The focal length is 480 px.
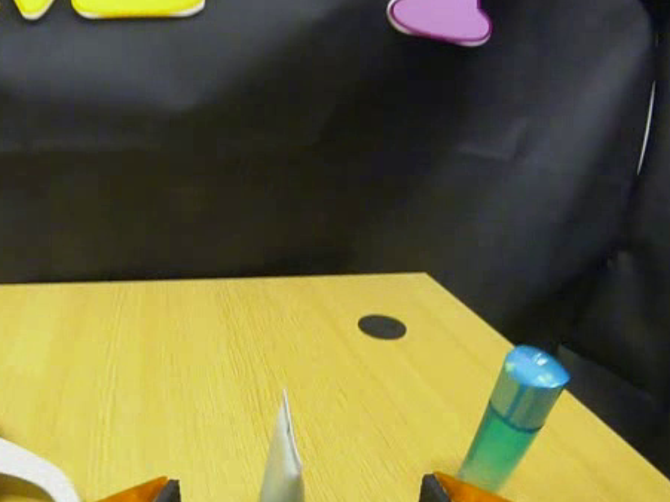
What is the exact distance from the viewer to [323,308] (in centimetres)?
51.3

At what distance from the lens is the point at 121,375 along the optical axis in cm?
35.3

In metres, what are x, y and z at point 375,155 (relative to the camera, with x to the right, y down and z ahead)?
(0.048, -0.131, 0.554)

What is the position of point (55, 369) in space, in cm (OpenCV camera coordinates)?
(-23.9, 11.1, 34.2)

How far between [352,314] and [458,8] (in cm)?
44.7

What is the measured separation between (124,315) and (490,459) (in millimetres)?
378

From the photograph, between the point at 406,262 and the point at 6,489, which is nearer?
the point at 6,489

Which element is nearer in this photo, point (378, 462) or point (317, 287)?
point (378, 462)

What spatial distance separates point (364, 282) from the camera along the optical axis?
0.589 metres

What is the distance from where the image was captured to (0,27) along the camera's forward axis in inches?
14.19

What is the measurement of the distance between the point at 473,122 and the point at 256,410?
0.469 m

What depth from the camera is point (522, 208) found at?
0.643 meters

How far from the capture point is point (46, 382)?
32.2 cm

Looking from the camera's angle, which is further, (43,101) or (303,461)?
(43,101)

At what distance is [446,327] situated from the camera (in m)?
0.504

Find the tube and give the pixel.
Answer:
(280,490)

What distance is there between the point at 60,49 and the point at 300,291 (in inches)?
16.40

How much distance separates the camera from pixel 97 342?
0.391 meters
